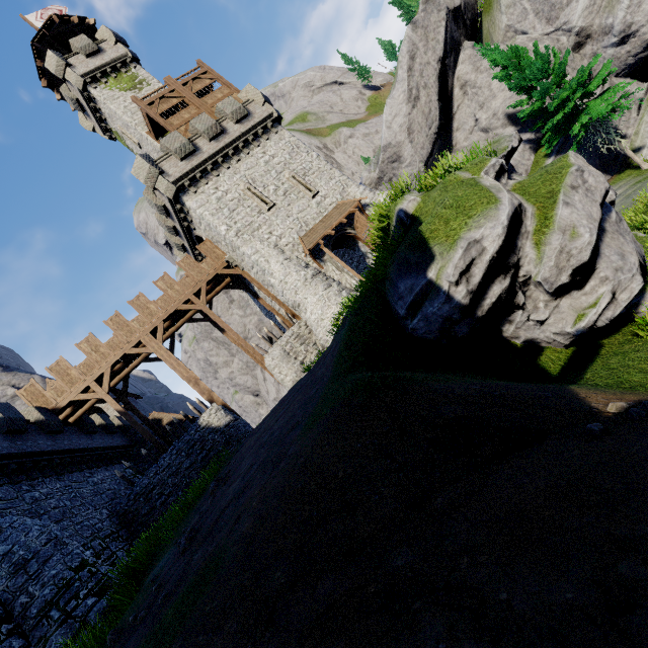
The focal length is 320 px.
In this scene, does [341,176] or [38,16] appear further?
[38,16]

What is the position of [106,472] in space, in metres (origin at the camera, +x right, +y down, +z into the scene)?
(-13.83, 9.44, 20.62)

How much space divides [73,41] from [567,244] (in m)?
39.9

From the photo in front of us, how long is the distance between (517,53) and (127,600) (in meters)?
33.9

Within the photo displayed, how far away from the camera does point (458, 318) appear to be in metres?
6.58

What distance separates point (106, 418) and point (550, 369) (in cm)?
2932

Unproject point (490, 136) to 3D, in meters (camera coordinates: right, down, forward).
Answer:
(14.57, -16.43, 28.34)

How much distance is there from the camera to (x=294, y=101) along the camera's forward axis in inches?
2805

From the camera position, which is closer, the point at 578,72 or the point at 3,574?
the point at 3,574

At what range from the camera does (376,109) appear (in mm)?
53281

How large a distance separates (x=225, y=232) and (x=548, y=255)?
19.2 m

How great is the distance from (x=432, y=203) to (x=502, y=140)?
5752 millimetres

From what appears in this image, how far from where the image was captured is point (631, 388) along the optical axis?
191 inches

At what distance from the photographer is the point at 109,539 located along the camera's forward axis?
15.4 m

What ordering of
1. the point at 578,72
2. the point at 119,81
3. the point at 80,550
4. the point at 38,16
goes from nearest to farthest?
1. the point at 80,550
2. the point at 578,72
3. the point at 119,81
4. the point at 38,16

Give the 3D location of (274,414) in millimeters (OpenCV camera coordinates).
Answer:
(-2031, 3747, 13398)

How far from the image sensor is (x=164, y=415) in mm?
30281

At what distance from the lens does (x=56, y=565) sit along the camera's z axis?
1026 centimetres

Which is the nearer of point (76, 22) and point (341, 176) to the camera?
point (341, 176)

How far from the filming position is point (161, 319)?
71.8 ft

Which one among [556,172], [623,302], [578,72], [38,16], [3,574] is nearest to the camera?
[623,302]

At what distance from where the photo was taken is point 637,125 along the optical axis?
78.9 ft

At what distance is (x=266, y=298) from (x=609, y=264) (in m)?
21.6
